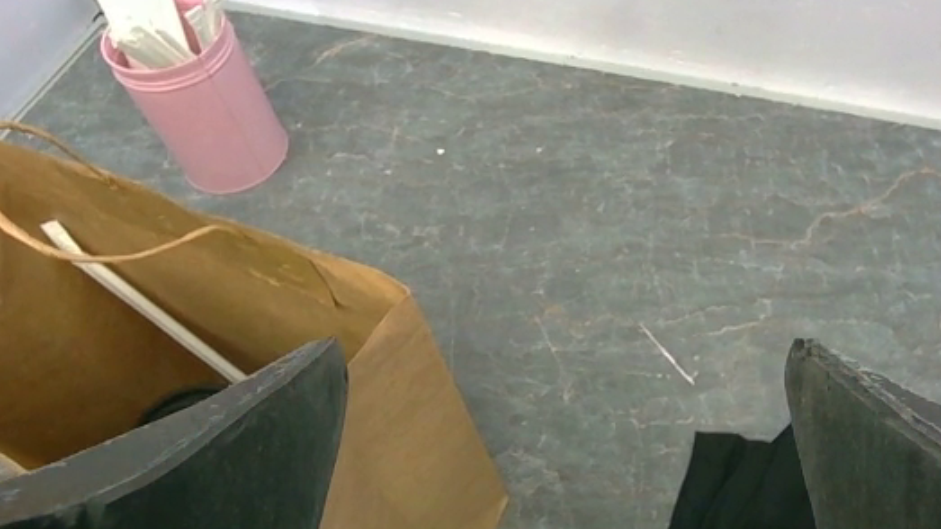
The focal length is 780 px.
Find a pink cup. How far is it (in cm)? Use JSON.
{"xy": [202, 101], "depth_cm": 66.9}
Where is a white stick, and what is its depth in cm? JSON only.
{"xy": [144, 308], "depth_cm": 46.9}
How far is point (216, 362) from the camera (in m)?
0.501
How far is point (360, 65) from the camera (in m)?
0.851
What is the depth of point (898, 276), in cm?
67.2
